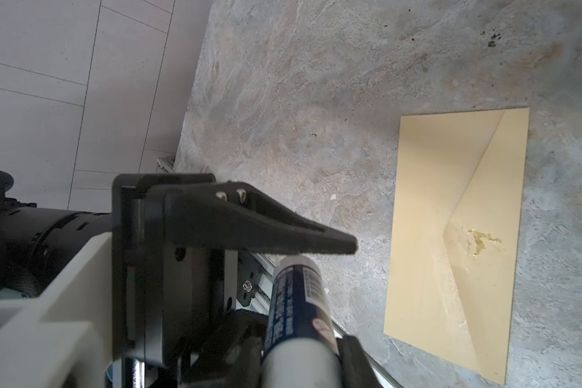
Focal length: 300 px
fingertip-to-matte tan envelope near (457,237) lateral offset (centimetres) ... 16 right
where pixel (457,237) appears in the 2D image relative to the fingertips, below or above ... above
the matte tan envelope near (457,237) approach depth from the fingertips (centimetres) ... 17
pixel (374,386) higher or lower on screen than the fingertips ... lower
